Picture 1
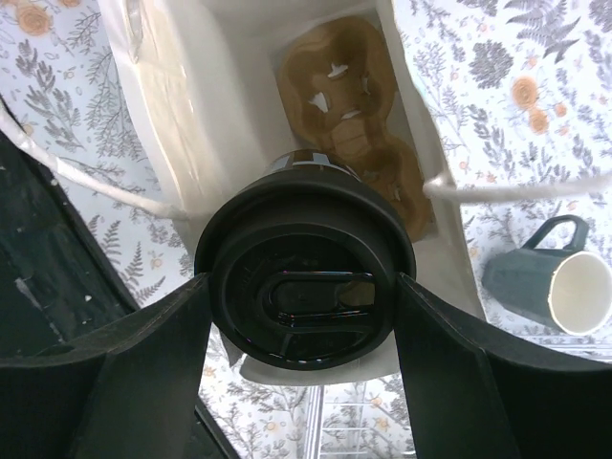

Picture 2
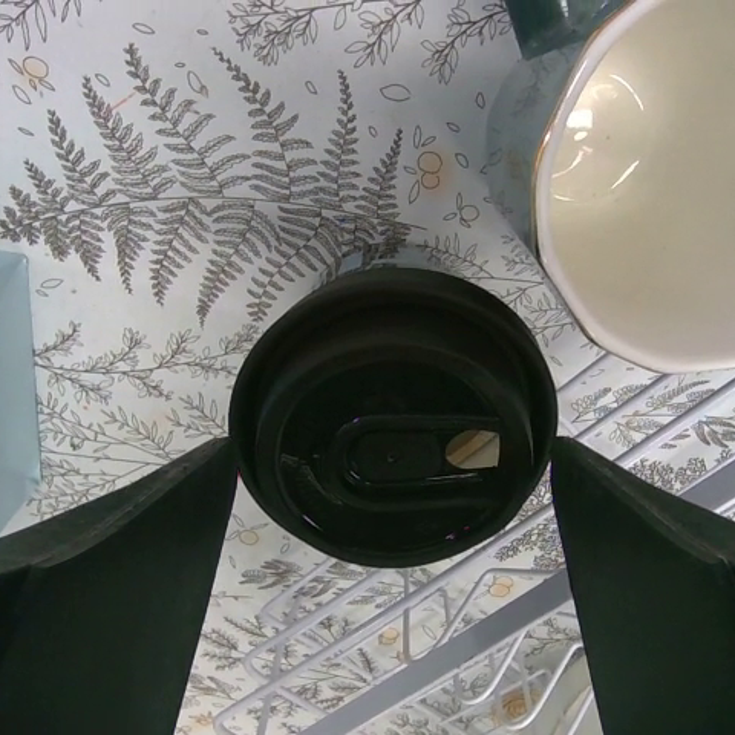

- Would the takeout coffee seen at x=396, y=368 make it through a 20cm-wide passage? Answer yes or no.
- Yes.
